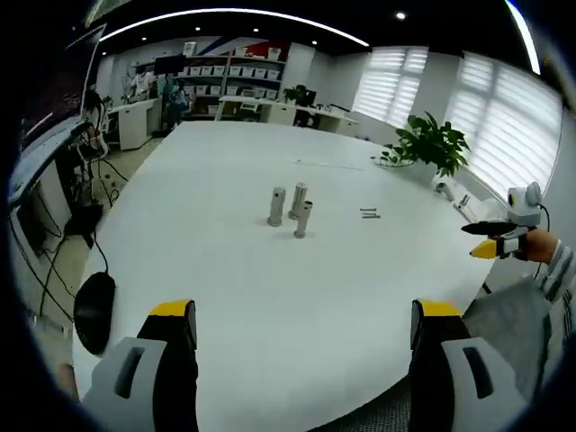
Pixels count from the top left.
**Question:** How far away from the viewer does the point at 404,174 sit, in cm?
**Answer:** 80.8

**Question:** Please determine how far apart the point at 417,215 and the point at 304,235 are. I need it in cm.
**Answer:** 37.5

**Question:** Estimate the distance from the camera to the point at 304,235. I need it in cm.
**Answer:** 29.4

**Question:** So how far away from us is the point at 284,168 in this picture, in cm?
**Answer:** 47.8

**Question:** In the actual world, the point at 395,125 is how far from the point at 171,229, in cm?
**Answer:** 323.1

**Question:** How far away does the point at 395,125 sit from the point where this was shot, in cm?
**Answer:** 251.7

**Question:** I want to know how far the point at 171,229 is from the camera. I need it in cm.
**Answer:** 23.1

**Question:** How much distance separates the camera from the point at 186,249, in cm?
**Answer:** 21.6

